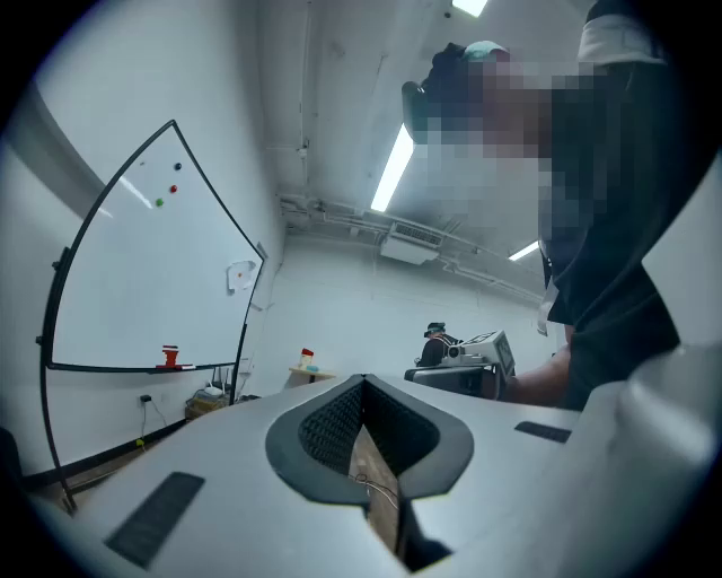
* **the surface at (225, 399) depth (from camera):** 1.3 m
* **the surface at (208, 361) distance to camera:** 0.8 m
* **more distant: the surface at (309, 344) or the surface at (296, 238):** the surface at (296, 238)
* **distance from camera to the surface at (439, 183):** 2.1 m
